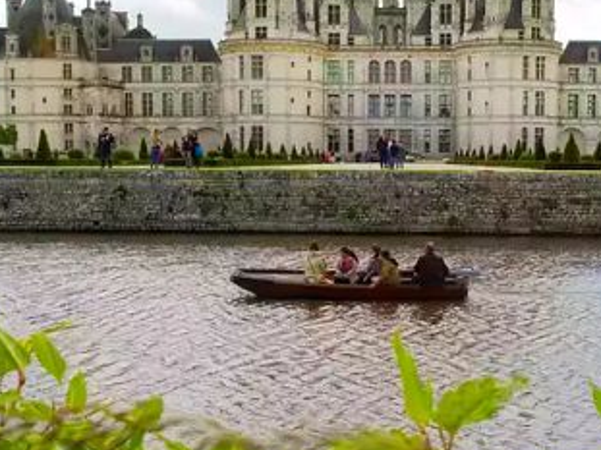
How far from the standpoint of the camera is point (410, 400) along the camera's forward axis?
1285mm

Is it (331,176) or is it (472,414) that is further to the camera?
(331,176)

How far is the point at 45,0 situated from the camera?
76.1 m

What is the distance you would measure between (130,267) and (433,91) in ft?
167

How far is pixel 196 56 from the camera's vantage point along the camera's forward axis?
3042 inches

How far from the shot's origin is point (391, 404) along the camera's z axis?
12.6m

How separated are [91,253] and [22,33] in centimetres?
5089

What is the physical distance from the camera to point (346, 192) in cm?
3543

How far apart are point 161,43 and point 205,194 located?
1766 inches

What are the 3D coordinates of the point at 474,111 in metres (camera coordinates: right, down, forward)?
(12.03, -7.89, 70.53)

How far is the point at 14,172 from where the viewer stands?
37.1 metres

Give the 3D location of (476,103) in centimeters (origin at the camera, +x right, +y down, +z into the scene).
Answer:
(1215, -841, 7040)

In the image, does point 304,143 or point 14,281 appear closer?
point 14,281

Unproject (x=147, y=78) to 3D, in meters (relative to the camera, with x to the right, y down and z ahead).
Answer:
(-11.29, -10.93, 77.76)

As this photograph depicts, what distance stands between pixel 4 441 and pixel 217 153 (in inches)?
2020

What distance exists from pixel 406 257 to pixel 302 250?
3.96 metres

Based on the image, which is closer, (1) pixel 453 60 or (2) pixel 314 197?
(2) pixel 314 197

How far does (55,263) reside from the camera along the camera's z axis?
2676 cm

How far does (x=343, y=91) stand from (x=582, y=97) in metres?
17.4

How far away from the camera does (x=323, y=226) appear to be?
35.1 m

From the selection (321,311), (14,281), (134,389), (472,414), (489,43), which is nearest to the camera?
(472,414)

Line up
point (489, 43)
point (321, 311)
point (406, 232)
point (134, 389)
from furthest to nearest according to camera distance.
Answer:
point (489, 43), point (406, 232), point (321, 311), point (134, 389)

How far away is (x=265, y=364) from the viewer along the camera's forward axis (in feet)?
49.5
